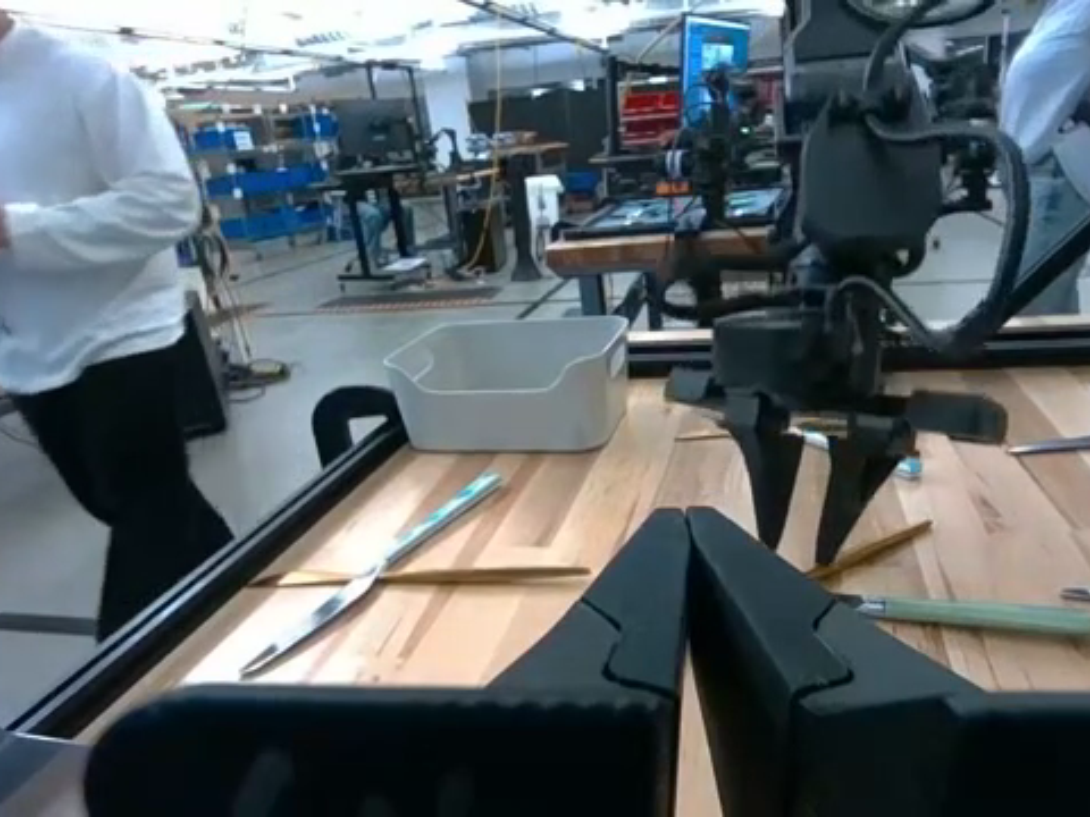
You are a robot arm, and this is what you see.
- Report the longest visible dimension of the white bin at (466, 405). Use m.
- 0.199 m
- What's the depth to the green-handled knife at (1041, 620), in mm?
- 345 mm
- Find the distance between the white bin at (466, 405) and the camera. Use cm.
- 61.4 cm
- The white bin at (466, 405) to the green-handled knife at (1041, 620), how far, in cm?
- 43.7 cm
